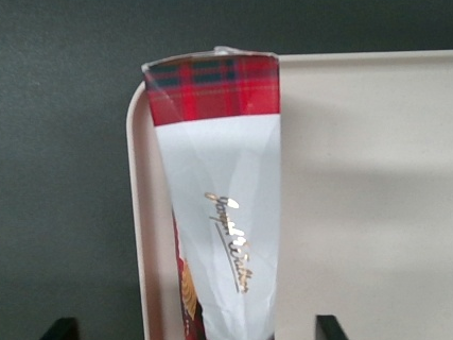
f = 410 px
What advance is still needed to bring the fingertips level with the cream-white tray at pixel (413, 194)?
It's 8.1 centimetres.
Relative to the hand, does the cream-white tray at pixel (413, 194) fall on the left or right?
Should be right.
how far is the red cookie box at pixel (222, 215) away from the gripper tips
Approximately 6.7 centimetres.
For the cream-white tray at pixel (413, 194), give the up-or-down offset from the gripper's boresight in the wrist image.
3.6 centimetres up in the wrist view.
